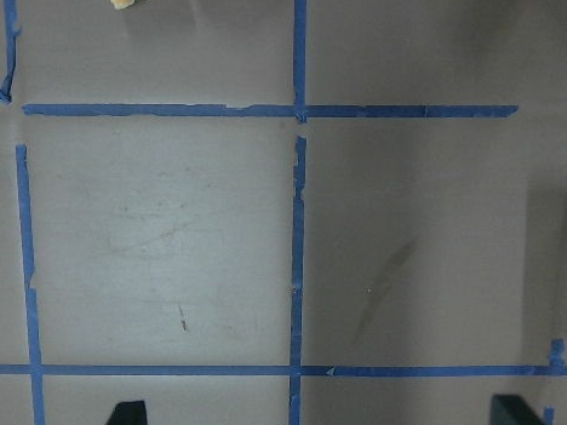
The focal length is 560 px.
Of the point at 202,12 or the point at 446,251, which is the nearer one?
the point at 202,12

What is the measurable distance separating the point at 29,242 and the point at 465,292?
39.1 cm

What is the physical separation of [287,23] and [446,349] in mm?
322

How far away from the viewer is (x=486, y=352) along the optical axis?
0.522 metres

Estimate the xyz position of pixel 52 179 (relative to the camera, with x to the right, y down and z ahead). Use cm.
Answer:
(-20.0, -2.8, 48.1)

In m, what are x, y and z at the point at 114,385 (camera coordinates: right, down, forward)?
(-0.157, 0.161, 0.520)

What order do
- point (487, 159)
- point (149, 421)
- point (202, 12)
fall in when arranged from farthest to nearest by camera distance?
point (149, 421) → point (487, 159) → point (202, 12)

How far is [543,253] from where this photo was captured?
50.5cm

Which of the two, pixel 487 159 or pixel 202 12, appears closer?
pixel 202 12

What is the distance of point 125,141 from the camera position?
47.6cm

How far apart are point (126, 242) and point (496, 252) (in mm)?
328

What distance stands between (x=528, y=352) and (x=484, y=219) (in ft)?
0.444

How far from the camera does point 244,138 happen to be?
18.84 inches

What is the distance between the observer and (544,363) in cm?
52.6

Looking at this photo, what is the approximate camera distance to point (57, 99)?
46.8cm

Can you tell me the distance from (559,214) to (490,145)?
0.292 ft

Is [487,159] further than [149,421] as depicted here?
No

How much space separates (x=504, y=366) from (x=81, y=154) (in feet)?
1.398

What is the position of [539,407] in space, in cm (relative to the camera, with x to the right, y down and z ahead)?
(24.1, 18.4, 53.5)

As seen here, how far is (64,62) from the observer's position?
462 millimetres

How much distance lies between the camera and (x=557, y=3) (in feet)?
1.519

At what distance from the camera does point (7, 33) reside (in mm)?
456

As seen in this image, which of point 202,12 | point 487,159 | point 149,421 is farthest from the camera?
point 149,421
